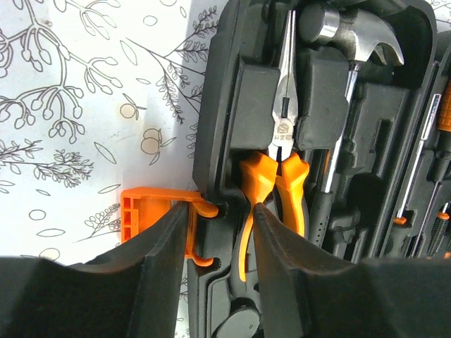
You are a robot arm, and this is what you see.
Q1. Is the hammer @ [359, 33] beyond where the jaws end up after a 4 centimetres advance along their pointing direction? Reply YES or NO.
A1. YES

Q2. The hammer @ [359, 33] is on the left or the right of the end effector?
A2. right

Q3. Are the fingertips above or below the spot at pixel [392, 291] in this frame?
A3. above

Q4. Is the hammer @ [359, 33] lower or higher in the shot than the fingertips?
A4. higher

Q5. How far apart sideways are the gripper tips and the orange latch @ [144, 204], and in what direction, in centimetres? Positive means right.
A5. -3.9

